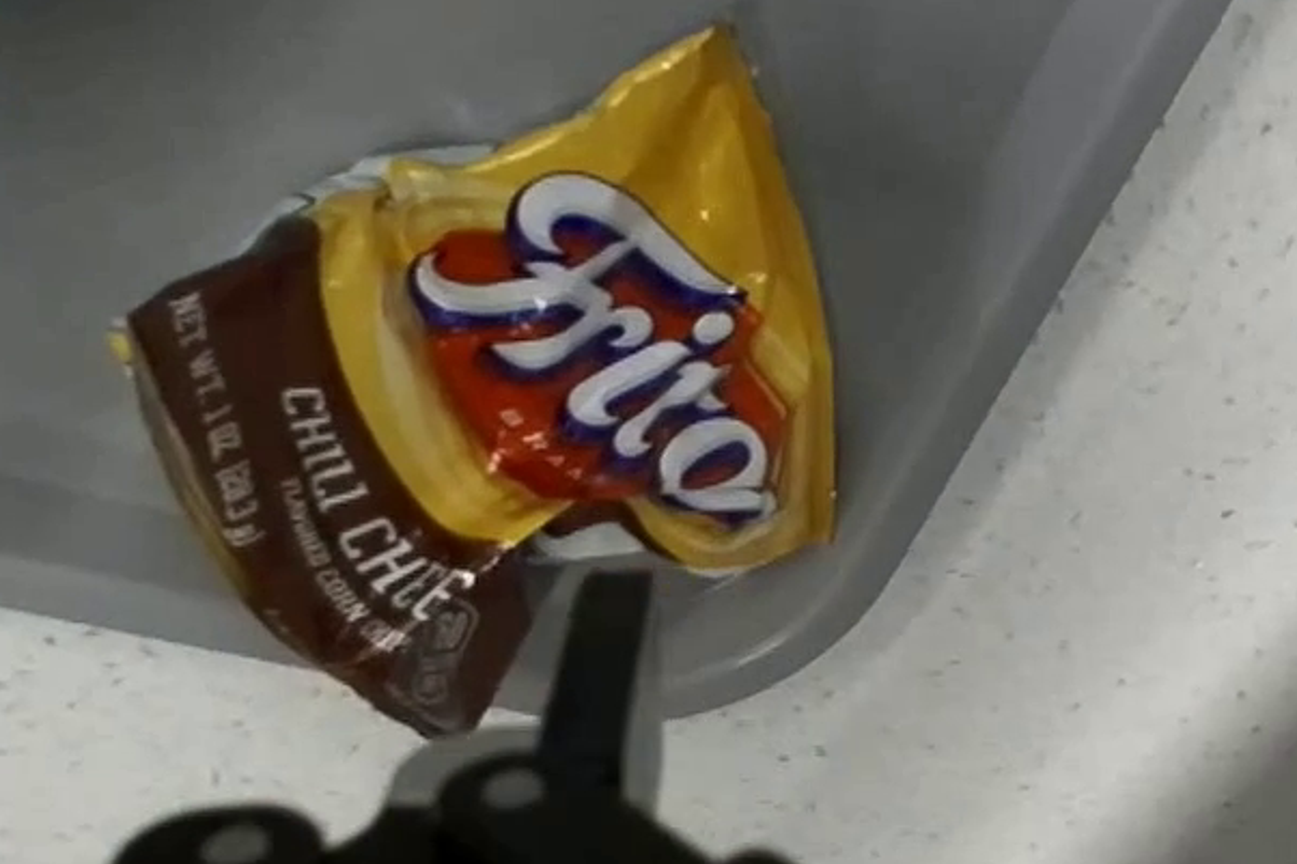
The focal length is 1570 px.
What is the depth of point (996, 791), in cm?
40.6
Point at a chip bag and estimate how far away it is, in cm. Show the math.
Pixel: (500, 352)
Opposite edges: (204, 536), (814, 275)
Apparent span = sqrt((814 - 204)^2 + (536 - 275)^2) = 663 px
True span: about 11.7 cm
Depth = focal length * true span / apparent span = 1570 * 11.7 / 663 = 27.7 cm
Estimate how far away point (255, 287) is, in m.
0.245
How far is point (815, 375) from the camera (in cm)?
30.2
